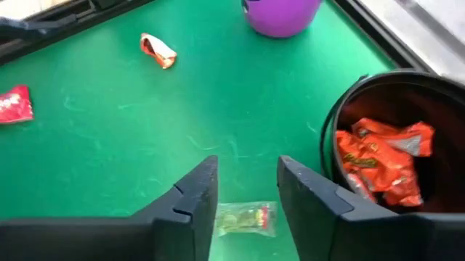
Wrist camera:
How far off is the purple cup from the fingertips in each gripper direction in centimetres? 5.7 centimetres right; 8.5 centimetres up; 26.7 centimetres forward
